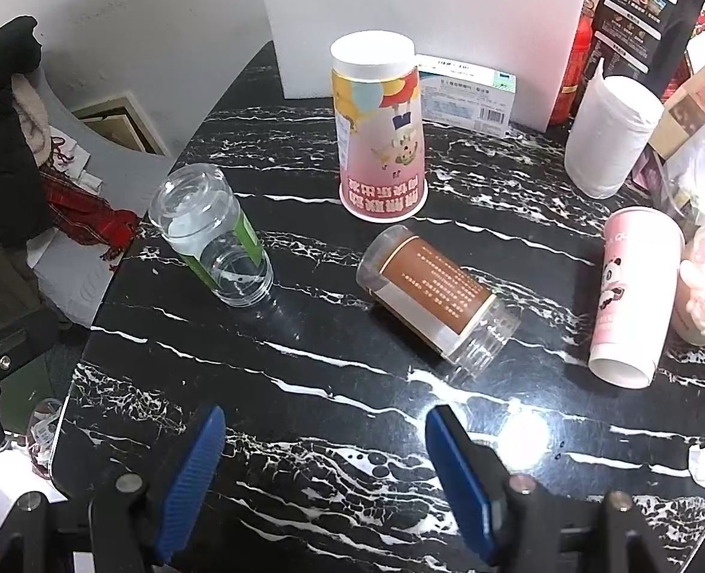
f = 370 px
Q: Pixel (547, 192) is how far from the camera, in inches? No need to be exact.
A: Somewhere near 14 in.
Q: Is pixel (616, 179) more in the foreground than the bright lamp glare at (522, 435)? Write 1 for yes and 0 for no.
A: 0
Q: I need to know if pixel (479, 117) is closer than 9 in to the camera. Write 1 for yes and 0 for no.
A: 0
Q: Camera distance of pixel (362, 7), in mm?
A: Somewhere near 330 mm.
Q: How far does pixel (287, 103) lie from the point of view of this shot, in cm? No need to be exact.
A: 46 cm.
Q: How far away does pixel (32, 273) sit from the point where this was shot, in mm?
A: 622 mm.
